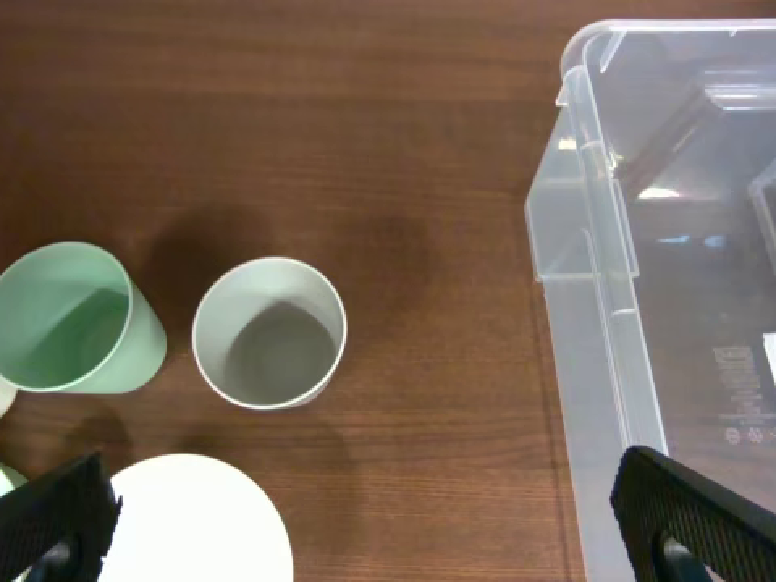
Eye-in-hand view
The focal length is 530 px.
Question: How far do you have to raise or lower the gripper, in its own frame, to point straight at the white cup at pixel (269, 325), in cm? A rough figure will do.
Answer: Down 10 centimetres

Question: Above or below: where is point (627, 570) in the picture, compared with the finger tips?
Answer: Below

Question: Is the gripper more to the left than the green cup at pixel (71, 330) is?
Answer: No

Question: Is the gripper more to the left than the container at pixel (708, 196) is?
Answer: Yes

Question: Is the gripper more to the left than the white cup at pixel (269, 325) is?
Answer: No

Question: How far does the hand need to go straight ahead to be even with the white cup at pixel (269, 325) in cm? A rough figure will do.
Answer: 23 centimetres

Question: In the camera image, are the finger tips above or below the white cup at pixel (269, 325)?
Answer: Below

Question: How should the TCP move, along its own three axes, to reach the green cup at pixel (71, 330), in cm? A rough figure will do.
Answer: Left 19 centimetres, down 9 centimetres and forward 21 centimetres

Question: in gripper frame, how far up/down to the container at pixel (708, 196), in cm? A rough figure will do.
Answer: Down 3 centimetres

